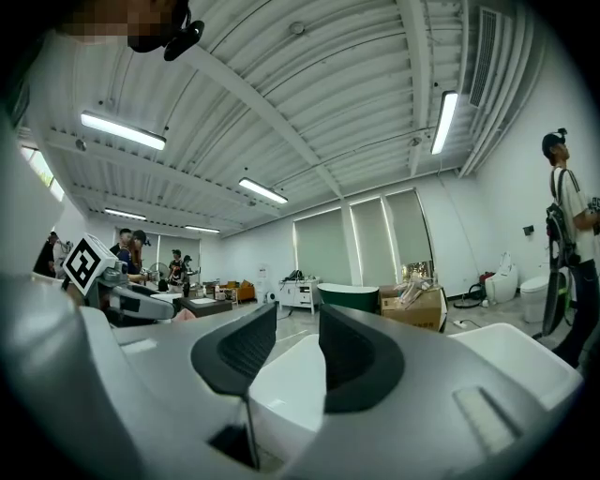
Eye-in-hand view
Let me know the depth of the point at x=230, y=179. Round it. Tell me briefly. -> Maybe 2.9 m.
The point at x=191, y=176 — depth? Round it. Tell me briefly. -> Roughly 2.5 m.
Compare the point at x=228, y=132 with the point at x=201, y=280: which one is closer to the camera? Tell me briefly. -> Closer: the point at x=228, y=132
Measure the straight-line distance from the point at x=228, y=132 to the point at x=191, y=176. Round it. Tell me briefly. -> About 1.5 m.
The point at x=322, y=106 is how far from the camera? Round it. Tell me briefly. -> 1.6 m or so.
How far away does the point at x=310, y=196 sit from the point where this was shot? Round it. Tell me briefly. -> About 4.0 m from the camera.
